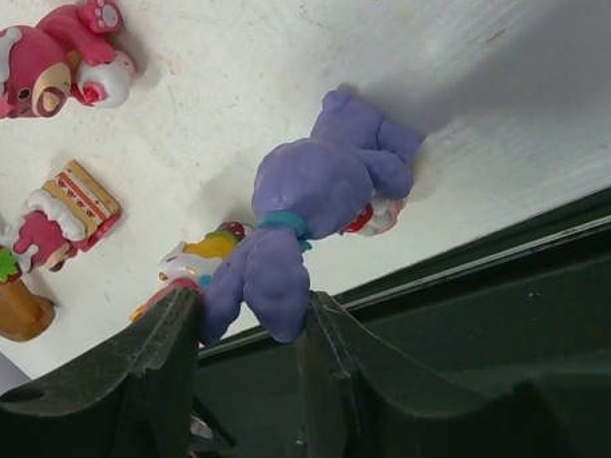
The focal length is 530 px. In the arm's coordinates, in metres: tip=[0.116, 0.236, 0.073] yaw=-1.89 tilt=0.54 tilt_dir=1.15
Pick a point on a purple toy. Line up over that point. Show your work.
Purple toy: at (314, 191)
Where the gripper would land: (341, 141)
Offset right in the picture ≈ 0.013 m (measured in the arm's xy plane; from this camera angle, the point appears left of the landing spot)
Offset up in the picture ≈ 0.025 m (measured in the arm's xy plane; from this camera angle, the point appears below the landing spot)
Picture right, in the arm's axes = (cos(yaw), sin(yaw)) = (cos(-1.89), sin(-1.89)) = (-0.314, -0.949)
Picture up, in the arm's axes = (-sin(yaw), cos(yaw)) = (0.949, -0.314)
Move = offset right · picture right + offset up · picture up = 0.013 · (-0.314, -0.949) + 0.025 · (0.949, -0.314) = (0.020, -0.020) m
New position = tip + move = (0.116, 0.236) + (0.020, -0.020) = (0.136, 0.216) m
Length of the move = √(0.020² + (-0.020)²) = 0.028 m
Lined up to begin with (within 0.02 m)? 0.028 ≥ 0.02, so no
